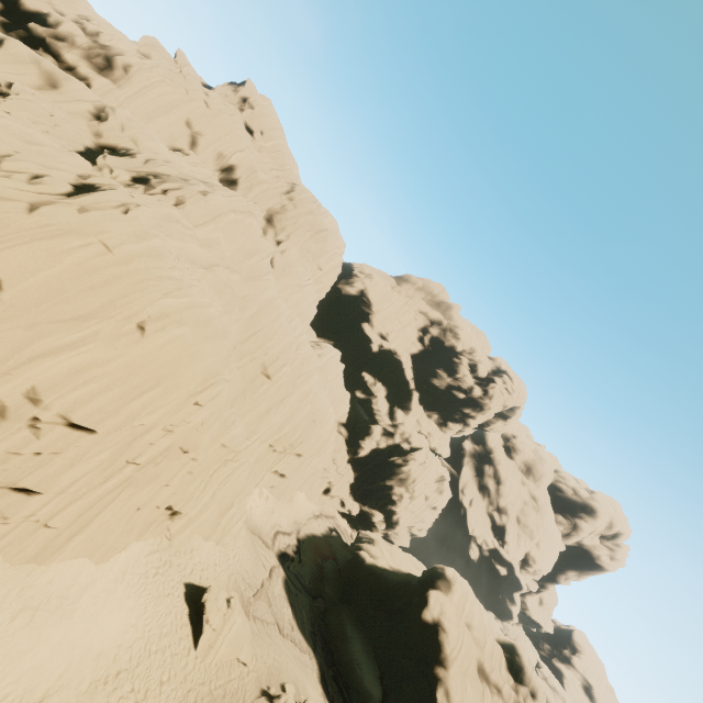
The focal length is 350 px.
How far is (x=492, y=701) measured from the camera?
83.9 feet

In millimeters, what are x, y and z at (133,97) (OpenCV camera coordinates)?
(-18677, -21782, 30109)

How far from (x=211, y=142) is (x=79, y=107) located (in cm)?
1276

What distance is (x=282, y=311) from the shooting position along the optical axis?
2881 centimetres

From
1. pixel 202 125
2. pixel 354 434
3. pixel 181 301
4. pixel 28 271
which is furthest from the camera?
pixel 354 434

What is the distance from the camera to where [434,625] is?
2661 cm

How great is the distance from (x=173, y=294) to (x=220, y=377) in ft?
13.9

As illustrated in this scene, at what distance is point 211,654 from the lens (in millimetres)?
17844

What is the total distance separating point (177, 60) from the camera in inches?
1661

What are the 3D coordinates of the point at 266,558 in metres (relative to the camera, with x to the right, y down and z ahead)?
(-6.84, 16.64, 28.25)

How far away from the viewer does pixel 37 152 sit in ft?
50.8

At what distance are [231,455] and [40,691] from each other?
12.8 metres

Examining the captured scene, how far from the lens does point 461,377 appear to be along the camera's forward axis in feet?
195

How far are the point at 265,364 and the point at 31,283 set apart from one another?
18983 mm

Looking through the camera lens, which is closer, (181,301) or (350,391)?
(181,301)

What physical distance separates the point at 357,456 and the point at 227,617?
34544mm

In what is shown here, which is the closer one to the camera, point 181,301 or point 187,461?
point 181,301

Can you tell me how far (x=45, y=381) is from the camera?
10.2 m

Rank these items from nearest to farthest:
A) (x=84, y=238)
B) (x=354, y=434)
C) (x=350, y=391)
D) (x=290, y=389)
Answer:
(x=84, y=238), (x=290, y=389), (x=354, y=434), (x=350, y=391)

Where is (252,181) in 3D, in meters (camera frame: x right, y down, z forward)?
(-10.76, -18.36, 38.03)

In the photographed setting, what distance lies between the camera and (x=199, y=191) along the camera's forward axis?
19328 mm

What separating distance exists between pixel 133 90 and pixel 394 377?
47778 millimetres

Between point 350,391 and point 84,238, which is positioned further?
point 350,391
